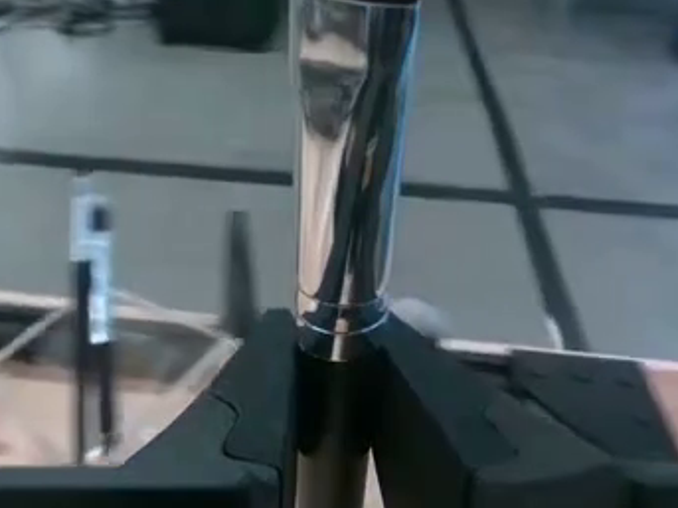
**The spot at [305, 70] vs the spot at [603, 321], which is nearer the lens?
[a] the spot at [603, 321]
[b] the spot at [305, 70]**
b

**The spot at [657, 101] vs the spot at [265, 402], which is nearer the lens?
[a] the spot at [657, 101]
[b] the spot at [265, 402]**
b

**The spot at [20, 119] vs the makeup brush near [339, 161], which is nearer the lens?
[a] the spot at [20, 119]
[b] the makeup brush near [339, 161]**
b

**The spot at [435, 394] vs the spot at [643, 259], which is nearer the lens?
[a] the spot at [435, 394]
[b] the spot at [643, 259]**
a

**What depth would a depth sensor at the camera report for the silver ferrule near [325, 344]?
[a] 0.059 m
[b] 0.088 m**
b

